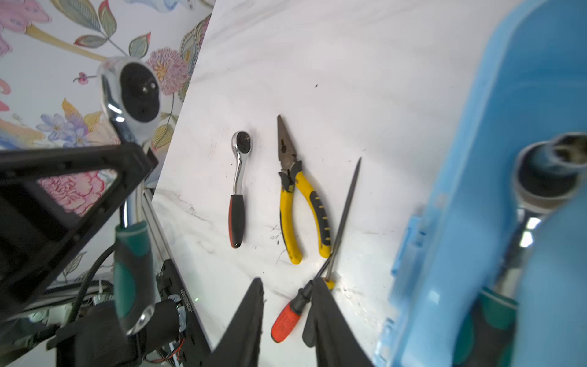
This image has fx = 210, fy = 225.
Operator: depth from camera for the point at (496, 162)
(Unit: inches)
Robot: 5.4
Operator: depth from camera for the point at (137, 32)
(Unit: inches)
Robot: 15.5
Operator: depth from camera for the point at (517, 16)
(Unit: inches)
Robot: 3.5
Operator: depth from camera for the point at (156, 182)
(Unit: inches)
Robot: 21.8
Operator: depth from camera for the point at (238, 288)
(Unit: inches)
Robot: 11.3
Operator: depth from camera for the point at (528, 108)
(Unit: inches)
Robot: 5.1
